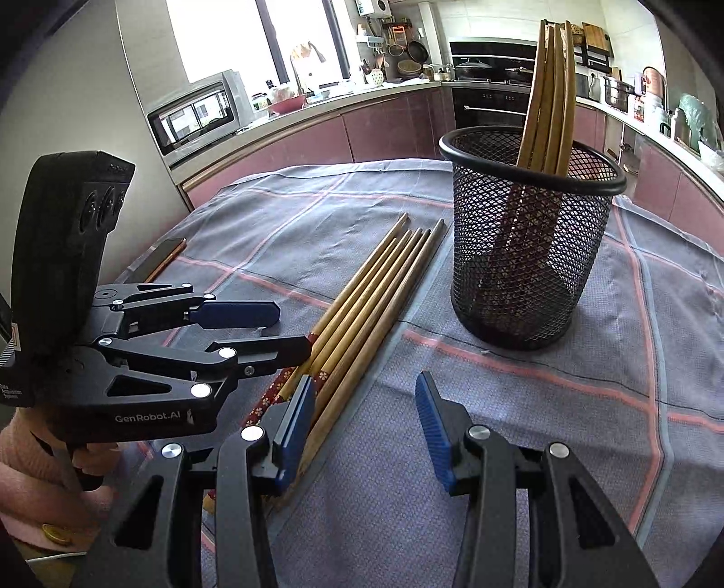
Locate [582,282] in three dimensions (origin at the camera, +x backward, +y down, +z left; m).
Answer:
(-0.101, -0.015, -0.103)

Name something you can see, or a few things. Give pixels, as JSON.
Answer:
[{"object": "black mesh holder", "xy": [529, 253]}]

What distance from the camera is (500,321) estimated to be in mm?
128

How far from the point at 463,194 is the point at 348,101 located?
3.858 ft

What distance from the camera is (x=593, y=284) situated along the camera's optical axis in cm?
14.2

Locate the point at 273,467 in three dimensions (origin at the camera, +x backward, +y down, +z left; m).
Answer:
(-0.066, 0.043, 0.025)

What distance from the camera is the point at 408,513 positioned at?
9.2 cm

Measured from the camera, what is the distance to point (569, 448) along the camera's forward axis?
60 mm

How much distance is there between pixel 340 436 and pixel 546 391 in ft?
0.337

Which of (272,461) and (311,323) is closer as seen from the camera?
(272,461)

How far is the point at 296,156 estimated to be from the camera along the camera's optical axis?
815mm

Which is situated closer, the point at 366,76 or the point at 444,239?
the point at 444,239

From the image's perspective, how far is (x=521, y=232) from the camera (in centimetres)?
9.0

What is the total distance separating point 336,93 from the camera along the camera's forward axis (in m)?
1.405

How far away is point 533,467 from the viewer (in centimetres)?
6.2

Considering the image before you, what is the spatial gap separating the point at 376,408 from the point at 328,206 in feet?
0.749

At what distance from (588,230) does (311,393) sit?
131 mm

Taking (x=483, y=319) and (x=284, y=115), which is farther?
(x=284, y=115)
